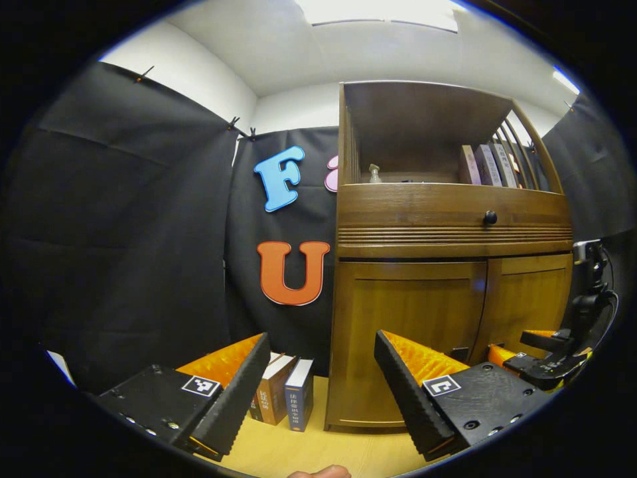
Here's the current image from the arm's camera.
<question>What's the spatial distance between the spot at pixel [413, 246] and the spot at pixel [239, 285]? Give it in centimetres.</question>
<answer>~77.1 centimetres.</answer>
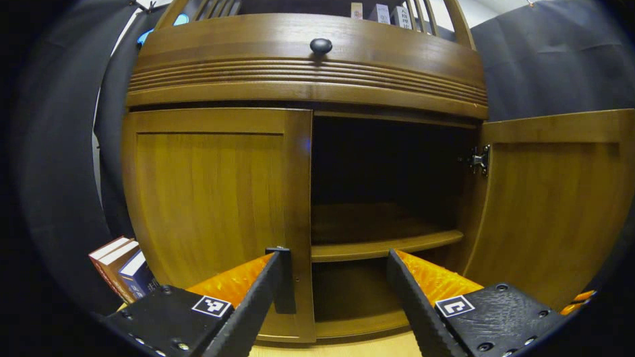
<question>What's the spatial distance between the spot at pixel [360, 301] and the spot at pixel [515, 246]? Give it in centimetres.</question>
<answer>~41.5 centimetres.</answer>
